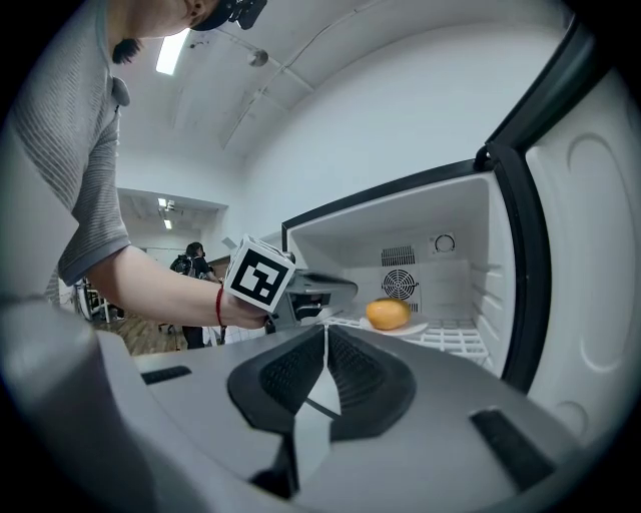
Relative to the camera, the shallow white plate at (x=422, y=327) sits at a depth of 25.1 cm.
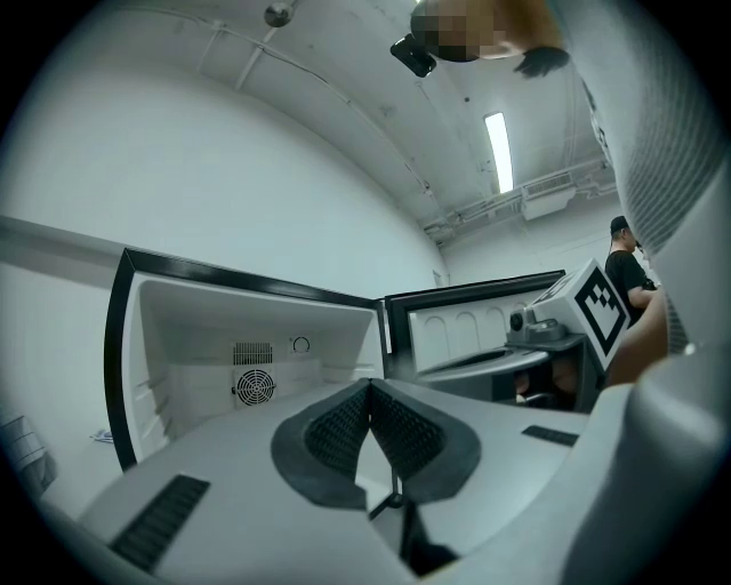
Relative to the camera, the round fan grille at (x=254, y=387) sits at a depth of 30.2 cm.
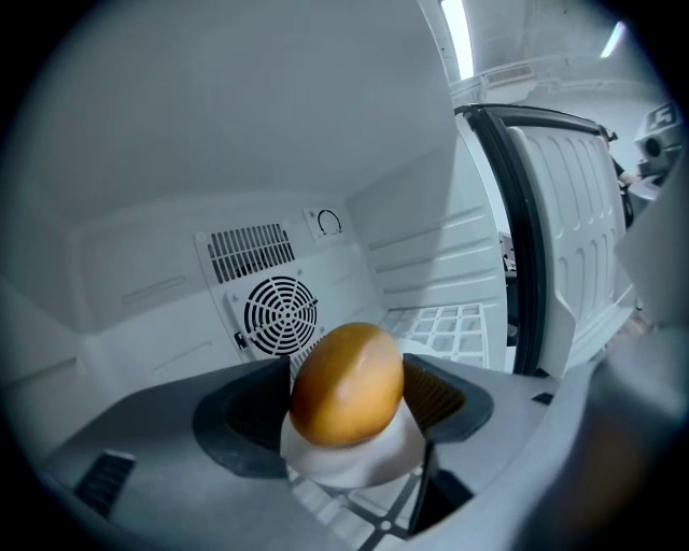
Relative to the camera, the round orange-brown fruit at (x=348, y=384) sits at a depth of 6.6 cm.
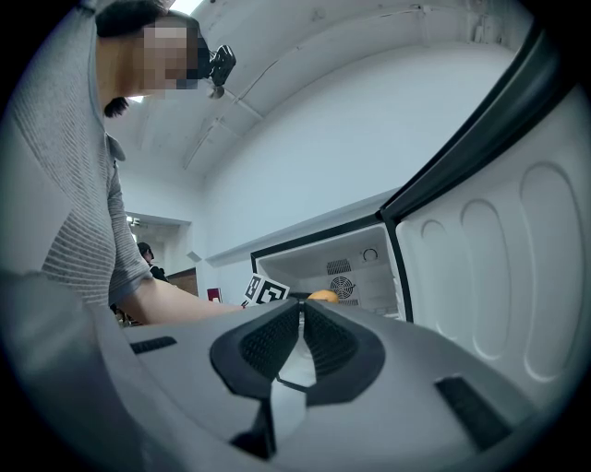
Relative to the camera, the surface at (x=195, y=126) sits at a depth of 160.7 cm.
